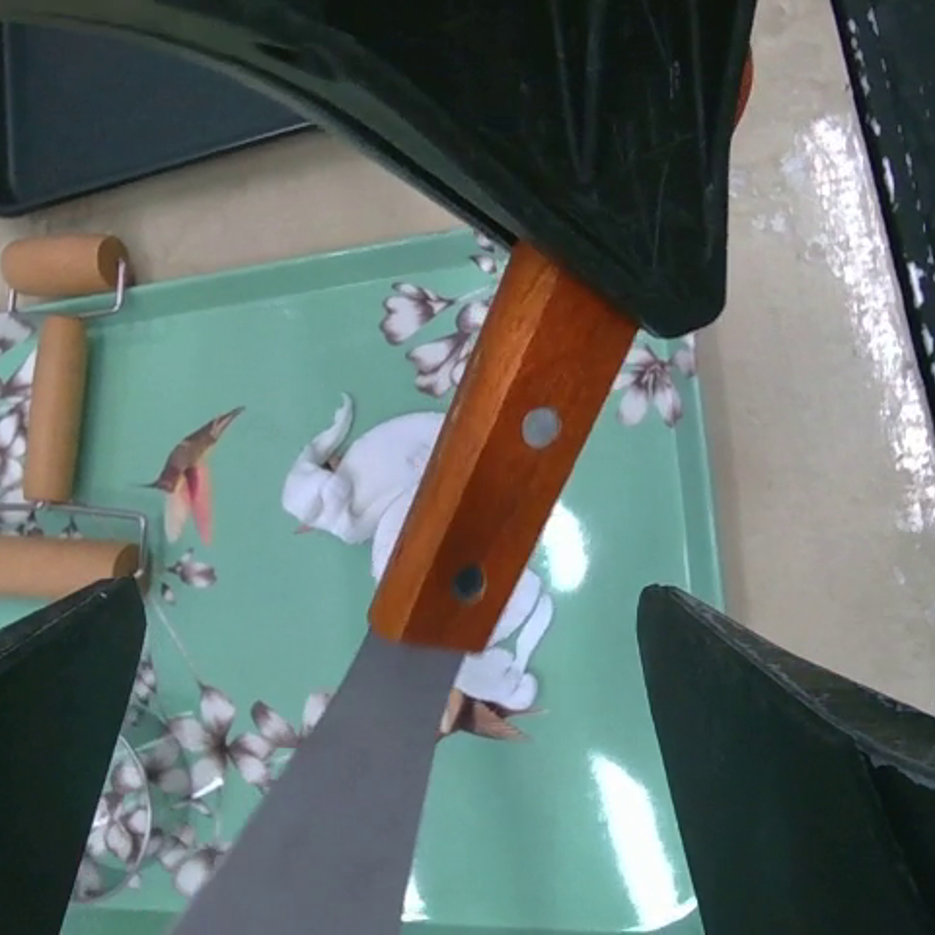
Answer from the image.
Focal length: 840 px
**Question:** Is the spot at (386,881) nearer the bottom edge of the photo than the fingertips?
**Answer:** Yes.

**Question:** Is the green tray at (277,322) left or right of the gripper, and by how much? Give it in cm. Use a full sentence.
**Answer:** With respect to the gripper tips, the lateral displacement of the green tray at (277,322) is 6.6 cm left.

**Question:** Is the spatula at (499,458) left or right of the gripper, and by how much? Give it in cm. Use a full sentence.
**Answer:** With respect to the gripper tips, the lateral displacement of the spatula at (499,458) is 1.9 cm right.

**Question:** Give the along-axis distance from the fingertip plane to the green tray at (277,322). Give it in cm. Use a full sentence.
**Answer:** Measured along the approach axis, the fingertips are short of the green tray at (277,322) by 24.5 cm.

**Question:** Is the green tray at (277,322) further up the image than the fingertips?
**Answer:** Yes.

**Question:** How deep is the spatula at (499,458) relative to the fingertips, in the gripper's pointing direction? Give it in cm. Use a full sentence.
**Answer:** Along the tool axis, the spatula at (499,458) sits beyond the tool tip by 1.3 cm.

